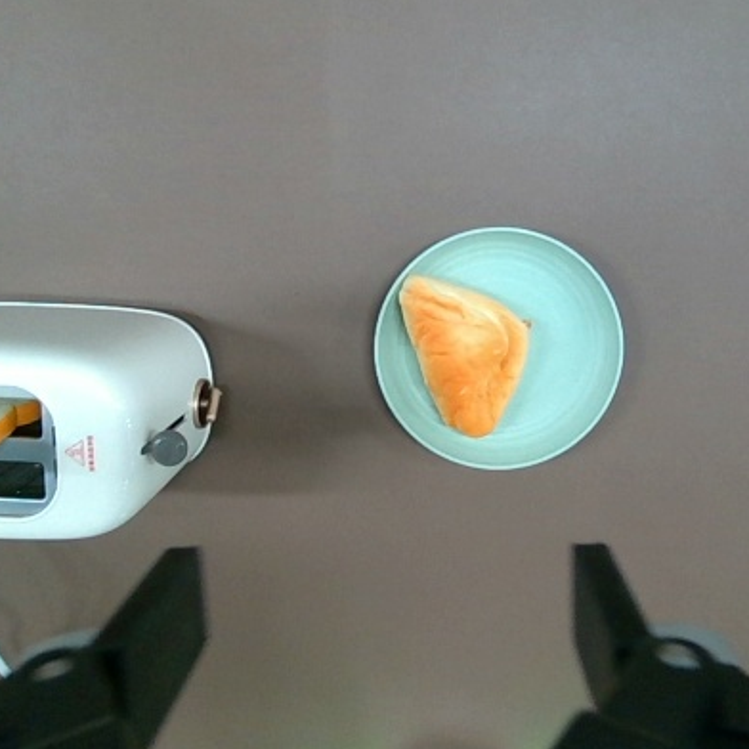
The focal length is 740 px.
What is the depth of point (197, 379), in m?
0.581
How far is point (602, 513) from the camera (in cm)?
63.6
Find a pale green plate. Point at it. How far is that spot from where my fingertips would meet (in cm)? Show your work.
Where the fingertips would meet: at (394, 548), depth ≈ 15.5 cm
Pale green plate: at (528, 270), depth ≈ 59.7 cm
Forward = object depth − fingertip depth = 59.7 − 15.5 = 44.2 cm
Right of the fingertips ≈ 8.1 cm
Down from the fingertips ≈ -7.4 cm
Total distance = √(forward² + right² + down²) = √(44.2² + 8.1² + (-7.4)²) = 45.5 cm
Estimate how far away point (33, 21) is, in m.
0.581
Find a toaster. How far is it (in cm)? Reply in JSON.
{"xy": [119, 379], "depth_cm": 47.1}
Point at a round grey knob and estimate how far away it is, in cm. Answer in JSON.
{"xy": [167, 448], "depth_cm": 48.4}
